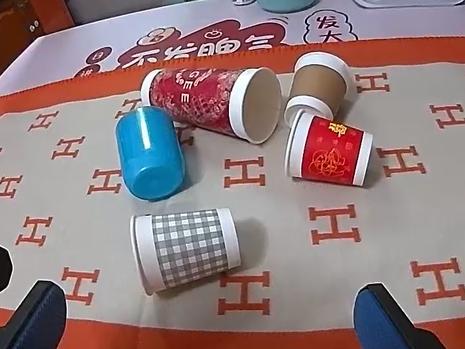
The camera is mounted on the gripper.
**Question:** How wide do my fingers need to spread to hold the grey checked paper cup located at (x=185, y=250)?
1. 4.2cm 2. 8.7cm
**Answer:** 2

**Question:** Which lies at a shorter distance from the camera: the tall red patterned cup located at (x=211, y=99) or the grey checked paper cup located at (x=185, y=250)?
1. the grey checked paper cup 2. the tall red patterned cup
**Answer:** 1

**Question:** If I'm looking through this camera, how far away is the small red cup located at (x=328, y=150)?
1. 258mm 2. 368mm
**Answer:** 2

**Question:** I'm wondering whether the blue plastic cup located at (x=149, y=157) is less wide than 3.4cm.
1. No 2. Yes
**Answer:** 1

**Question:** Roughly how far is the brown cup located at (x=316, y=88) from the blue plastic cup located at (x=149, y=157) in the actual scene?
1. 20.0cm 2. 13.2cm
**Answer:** 1

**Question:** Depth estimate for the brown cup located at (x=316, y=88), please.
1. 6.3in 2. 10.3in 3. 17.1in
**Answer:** 3

